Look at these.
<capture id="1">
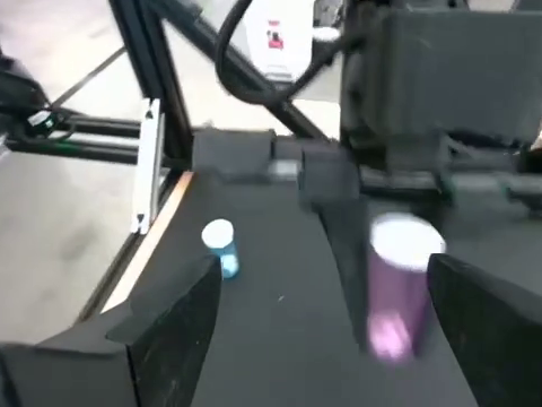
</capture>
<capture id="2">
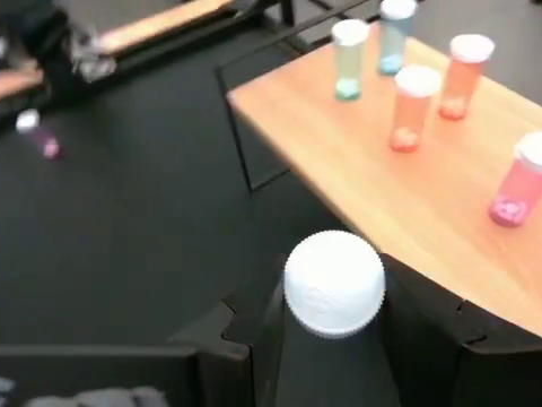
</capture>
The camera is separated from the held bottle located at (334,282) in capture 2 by 93 millimetres.
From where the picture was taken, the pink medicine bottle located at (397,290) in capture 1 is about 149 millimetres away.
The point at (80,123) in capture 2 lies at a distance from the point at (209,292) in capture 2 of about 385 millimetres.
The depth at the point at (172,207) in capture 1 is 450 millimetres.
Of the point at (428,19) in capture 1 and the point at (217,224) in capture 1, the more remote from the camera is the point at (217,224) in capture 1.
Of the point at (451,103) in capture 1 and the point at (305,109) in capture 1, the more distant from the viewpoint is the point at (305,109) in capture 1.
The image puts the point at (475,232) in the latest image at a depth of 230 millimetres.
